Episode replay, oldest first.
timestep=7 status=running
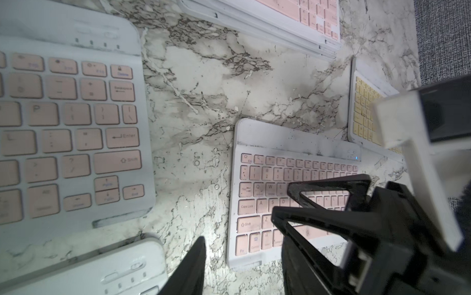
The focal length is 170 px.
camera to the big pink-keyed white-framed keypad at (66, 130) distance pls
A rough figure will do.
119 millimetres

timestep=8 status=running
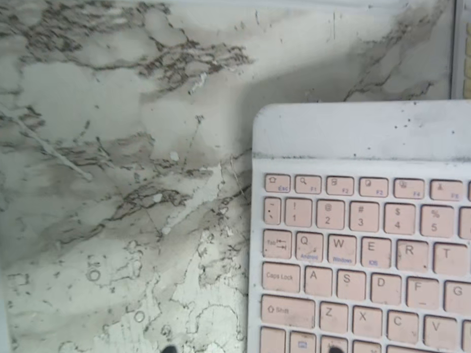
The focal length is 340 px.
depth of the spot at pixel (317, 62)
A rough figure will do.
221 millimetres

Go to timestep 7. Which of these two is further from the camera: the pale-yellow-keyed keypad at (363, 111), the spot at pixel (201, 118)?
The pale-yellow-keyed keypad at (363, 111)

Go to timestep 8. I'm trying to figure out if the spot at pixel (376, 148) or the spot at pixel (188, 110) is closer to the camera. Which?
The spot at pixel (376, 148)

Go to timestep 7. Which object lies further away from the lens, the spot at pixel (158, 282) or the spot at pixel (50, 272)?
The spot at pixel (158, 282)

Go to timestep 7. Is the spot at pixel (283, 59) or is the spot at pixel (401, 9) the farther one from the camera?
The spot at pixel (401, 9)

